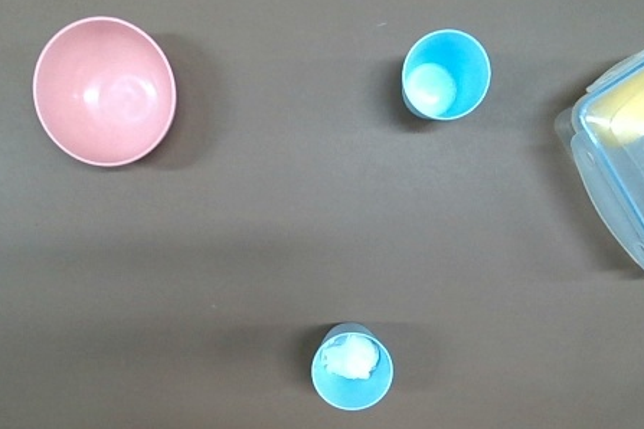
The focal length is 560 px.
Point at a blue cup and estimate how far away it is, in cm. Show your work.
Position in the image: (448, 66)
Edges: (446, 29), (446, 120)
Size in pixels = 120 - 29 = 91 px
Actual size: about 8.7 cm
Depth = focal length * actual size / size in pixels = 560 * 8.7 / 91 = 53.5 cm
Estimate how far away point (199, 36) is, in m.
0.559
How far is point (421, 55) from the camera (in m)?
0.531
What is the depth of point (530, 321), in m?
0.598
